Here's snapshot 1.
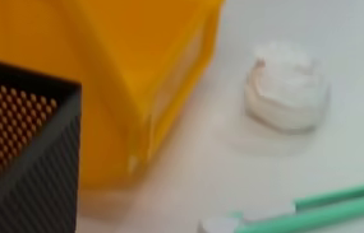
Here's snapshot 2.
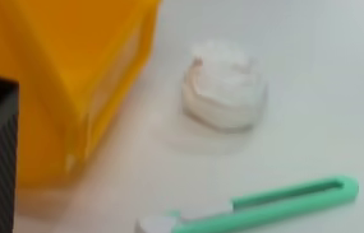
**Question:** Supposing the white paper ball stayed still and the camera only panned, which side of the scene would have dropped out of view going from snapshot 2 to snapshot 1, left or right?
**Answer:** right

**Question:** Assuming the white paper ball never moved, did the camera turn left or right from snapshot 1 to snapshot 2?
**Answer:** right

